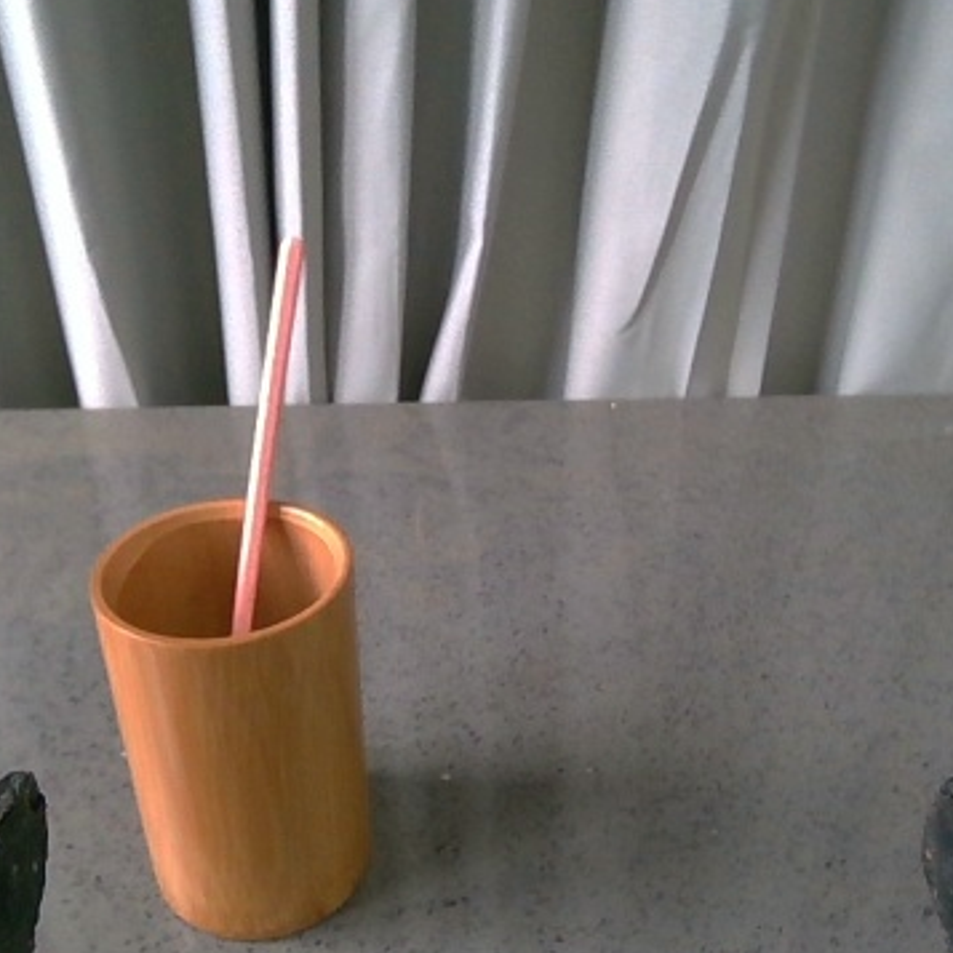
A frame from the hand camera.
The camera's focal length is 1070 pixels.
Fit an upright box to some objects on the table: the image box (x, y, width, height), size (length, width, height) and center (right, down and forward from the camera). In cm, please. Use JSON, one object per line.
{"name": "orange cup", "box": [91, 499, 280, 441], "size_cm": [8.1, 7.6, 12.9], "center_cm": [-7.8, 8.4, 34.9]}

